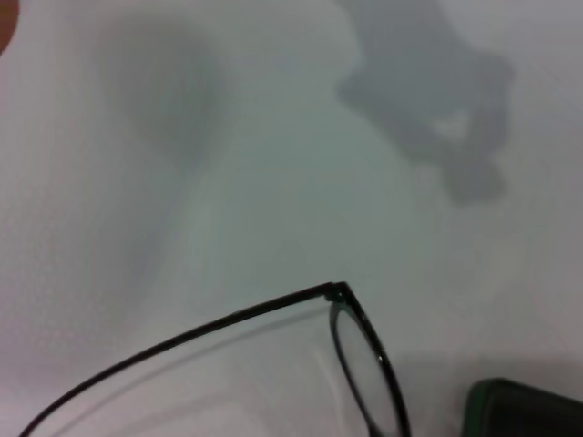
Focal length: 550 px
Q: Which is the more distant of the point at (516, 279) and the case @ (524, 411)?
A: The point at (516, 279)
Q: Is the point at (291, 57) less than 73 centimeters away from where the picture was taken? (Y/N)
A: Y
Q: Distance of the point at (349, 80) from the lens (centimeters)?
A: 33.3 centimeters
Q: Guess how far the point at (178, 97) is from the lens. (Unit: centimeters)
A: 31.2 centimeters
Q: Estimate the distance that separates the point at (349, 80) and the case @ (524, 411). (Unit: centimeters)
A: 20.2 centimeters
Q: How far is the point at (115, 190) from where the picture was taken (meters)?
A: 0.298 meters
